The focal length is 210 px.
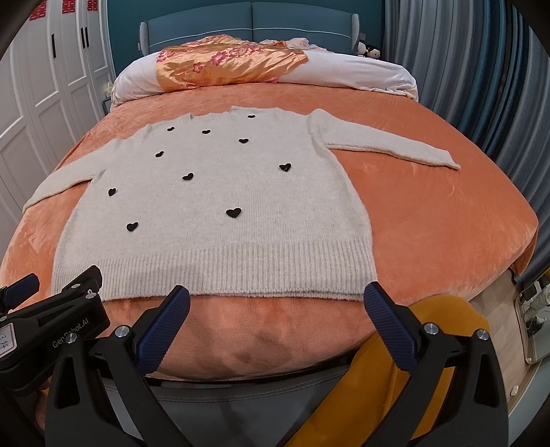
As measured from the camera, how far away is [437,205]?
0.31 meters

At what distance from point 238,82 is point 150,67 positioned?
49.2cm

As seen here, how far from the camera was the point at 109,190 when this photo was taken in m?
0.32

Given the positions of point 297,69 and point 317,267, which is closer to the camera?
point 317,267

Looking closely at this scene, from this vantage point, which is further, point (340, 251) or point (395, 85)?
point (395, 85)

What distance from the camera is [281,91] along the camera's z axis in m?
0.75

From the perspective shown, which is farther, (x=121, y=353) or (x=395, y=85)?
(x=395, y=85)

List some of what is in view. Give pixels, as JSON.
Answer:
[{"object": "blue headboard", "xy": [251, 21]}]

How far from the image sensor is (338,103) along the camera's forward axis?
2.160 ft

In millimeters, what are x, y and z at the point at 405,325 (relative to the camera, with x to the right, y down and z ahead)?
(52, 41, 67)

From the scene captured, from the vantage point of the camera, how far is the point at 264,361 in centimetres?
19.5

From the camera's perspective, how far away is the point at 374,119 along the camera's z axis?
57.8 centimetres

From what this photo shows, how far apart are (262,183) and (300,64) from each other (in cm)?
81.4

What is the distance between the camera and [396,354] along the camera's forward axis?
6.6 centimetres

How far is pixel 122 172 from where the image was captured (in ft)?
1.19

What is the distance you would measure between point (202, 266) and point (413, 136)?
2.193 feet

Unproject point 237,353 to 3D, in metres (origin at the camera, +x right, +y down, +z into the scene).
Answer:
(-0.039, 0.135, 0.190)

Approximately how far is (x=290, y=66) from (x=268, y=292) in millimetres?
974
